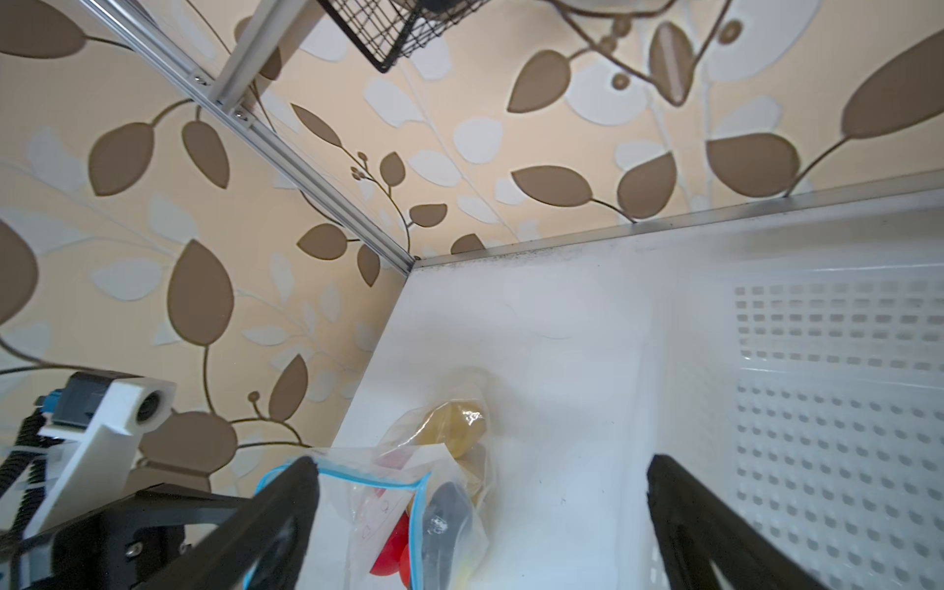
jaw tip to the white holey plastic basket seen at (801, 396) distance: 12 inches
